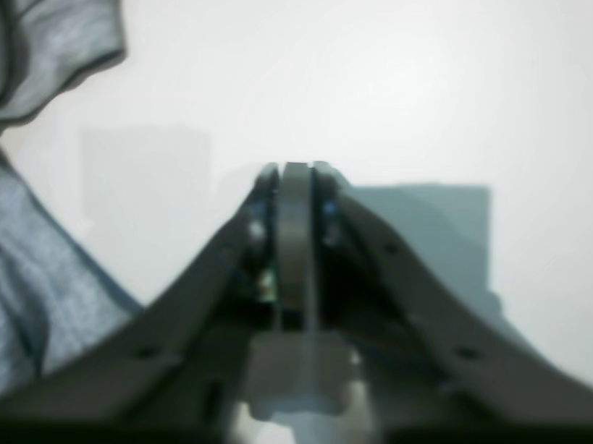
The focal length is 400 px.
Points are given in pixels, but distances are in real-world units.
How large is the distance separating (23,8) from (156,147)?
0.06 meters

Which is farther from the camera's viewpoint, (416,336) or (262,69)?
(262,69)

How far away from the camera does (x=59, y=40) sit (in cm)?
12.9

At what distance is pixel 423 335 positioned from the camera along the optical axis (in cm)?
6.0

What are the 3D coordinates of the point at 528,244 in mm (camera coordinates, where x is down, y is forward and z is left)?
(6, 106, -65)

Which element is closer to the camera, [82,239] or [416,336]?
[416,336]

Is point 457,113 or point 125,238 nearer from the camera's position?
point 457,113

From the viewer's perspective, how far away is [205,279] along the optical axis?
3.05 inches

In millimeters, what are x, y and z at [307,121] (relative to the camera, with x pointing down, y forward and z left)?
(-29, 115, -3)

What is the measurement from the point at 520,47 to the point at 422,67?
2.4 centimetres

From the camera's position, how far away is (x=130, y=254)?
145mm

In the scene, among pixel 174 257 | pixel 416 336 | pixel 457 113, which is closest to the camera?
pixel 416 336

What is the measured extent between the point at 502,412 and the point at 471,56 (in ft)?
0.28

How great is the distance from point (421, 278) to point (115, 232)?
11.1cm

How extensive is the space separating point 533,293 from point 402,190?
0.05 metres

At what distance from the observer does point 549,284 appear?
0.11 meters

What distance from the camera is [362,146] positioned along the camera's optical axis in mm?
112

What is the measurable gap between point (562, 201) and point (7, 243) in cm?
18.2

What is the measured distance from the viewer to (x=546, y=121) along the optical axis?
3.80 inches

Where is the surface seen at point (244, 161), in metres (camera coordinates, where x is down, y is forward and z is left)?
(-0.019, 0.123, 0.016)

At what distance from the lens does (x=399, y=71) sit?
10.4cm

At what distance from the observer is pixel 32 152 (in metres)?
0.14

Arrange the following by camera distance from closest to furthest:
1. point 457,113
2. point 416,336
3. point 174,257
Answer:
point 416,336 < point 457,113 < point 174,257
